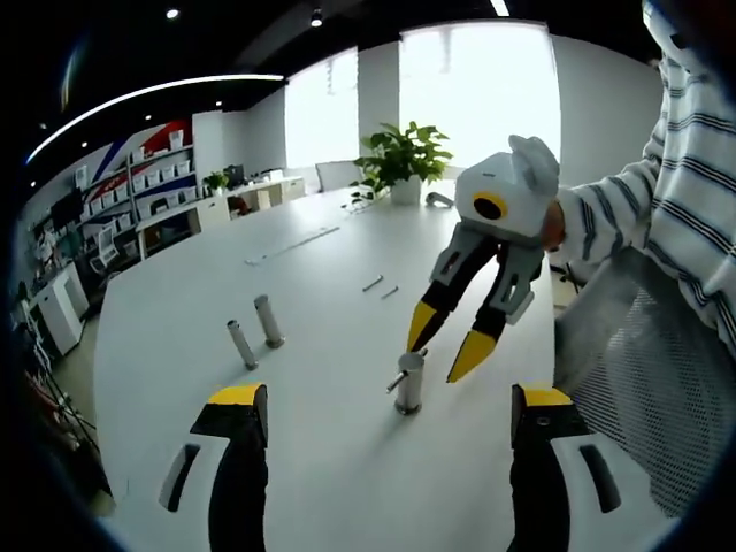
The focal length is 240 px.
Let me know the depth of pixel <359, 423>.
Around 19.1 centimeters.

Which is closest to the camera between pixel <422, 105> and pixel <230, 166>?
Pixel <422, 105> is closer to the camera.

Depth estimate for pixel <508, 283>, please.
The camera is 17.9 centimeters from pixel <508, 283>.

